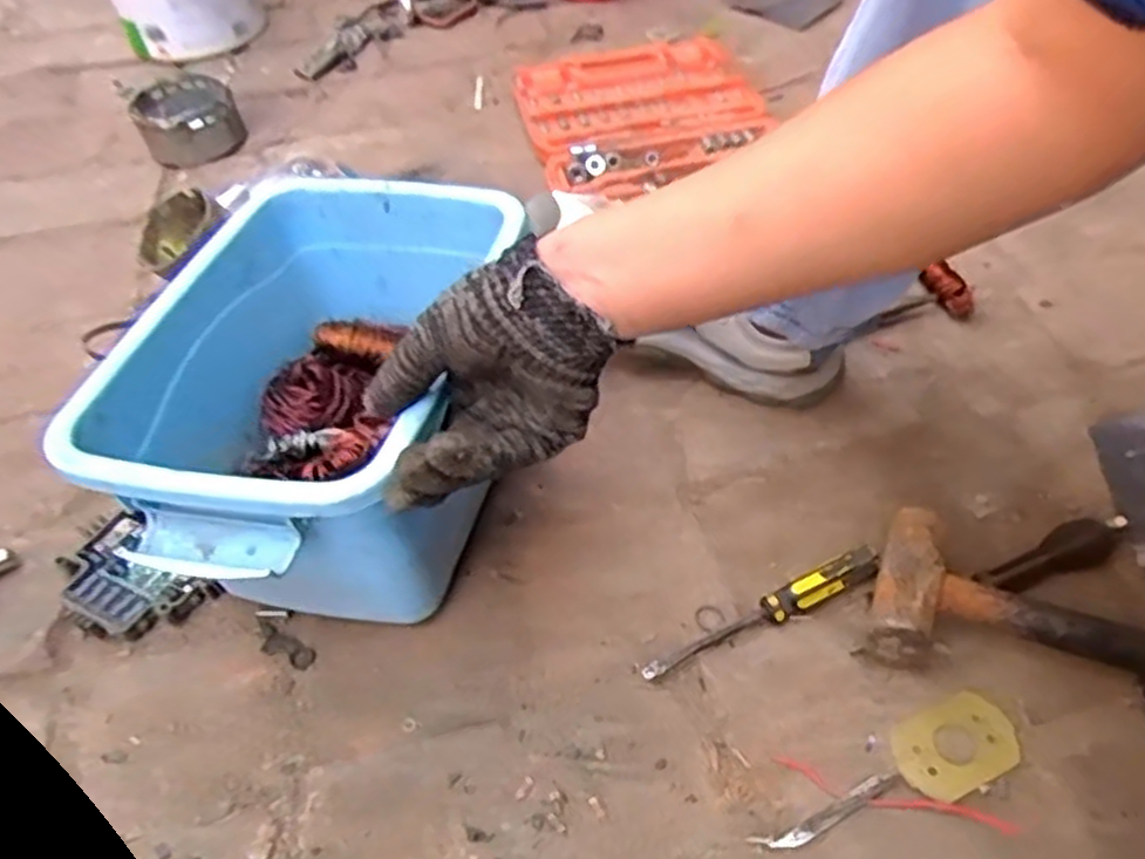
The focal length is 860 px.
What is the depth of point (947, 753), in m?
0.487
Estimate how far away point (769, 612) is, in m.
0.525
